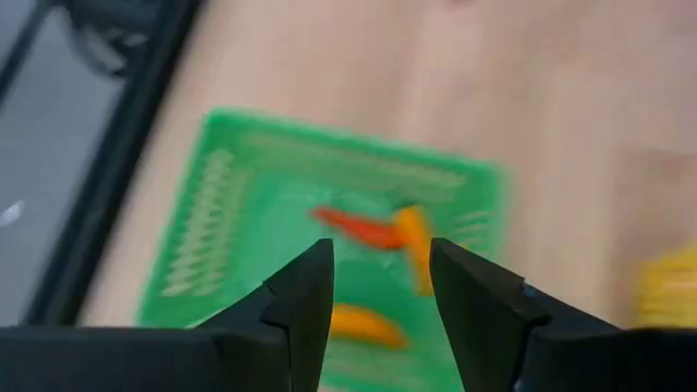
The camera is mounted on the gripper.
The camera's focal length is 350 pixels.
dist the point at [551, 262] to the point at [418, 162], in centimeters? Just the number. 11.0
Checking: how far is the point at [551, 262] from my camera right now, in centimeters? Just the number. 21.1
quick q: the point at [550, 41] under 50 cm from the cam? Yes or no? yes
